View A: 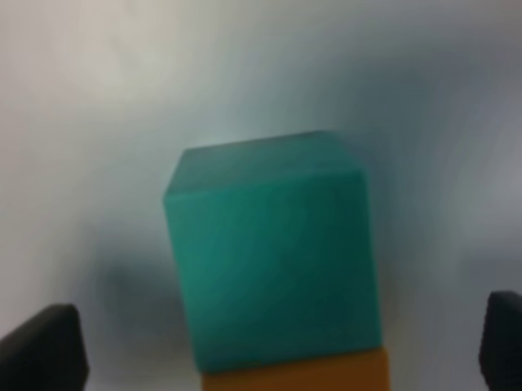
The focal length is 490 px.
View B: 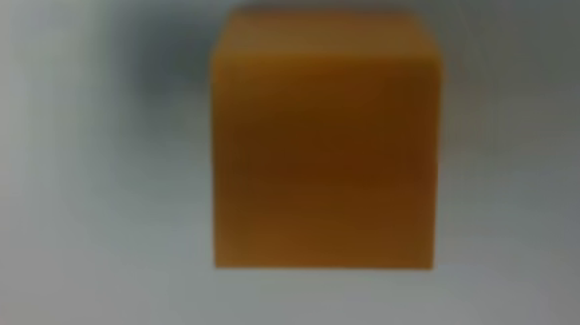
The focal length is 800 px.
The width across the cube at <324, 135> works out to 38 millimeters.
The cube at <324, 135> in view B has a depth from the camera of 137 millimeters.
